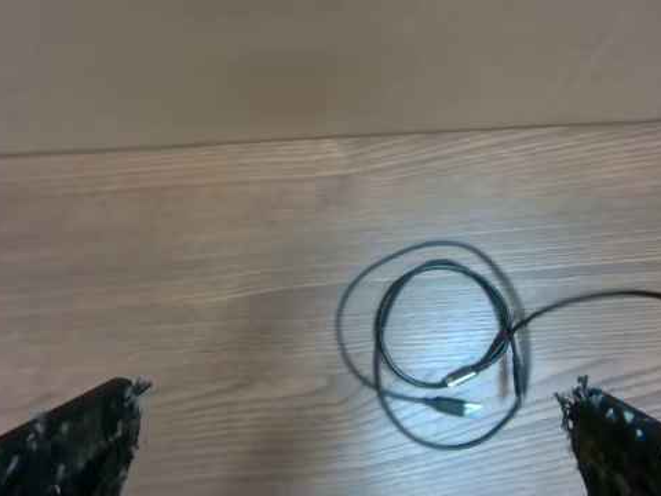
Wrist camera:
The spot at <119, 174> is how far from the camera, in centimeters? 51.0 centimeters.
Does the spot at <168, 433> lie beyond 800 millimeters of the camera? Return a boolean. False
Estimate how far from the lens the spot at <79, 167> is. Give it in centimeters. 51.6 centimeters.
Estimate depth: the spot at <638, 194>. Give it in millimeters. 461 millimeters.
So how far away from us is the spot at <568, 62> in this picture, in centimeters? 39.3 centimeters.
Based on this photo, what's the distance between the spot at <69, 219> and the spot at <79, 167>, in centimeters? 6.2 centimeters.
